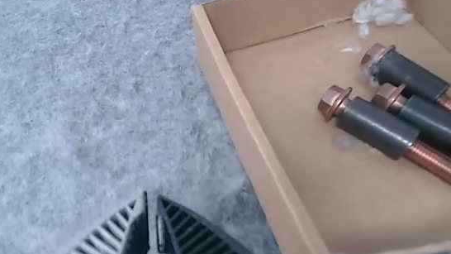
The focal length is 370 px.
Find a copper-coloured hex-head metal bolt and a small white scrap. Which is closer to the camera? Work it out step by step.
Copper-coloured hex-head metal bolt: at (360, 118), depth: about 18.3 cm
Small white scrap: at (380, 11), depth: about 23.4 cm
Comparison: 18.3 < 23.4
Answer: copper-coloured hex-head metal bolt
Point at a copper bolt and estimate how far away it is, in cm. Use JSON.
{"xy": [334, 102], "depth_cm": 19.0}
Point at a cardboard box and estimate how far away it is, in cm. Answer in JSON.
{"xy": [353, 212], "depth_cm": 17.5}
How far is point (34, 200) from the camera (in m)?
0.195
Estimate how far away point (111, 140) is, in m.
0.213
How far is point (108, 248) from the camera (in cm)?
9.8
